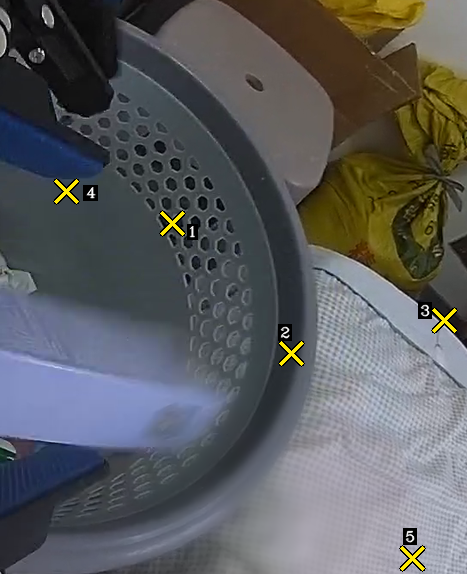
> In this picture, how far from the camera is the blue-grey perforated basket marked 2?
25.0 centimetres
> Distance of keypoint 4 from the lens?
34.8 centimetres
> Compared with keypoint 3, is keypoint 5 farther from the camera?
no
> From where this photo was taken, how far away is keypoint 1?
33.3 centimetres
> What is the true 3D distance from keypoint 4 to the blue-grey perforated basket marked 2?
19.9 centimetres
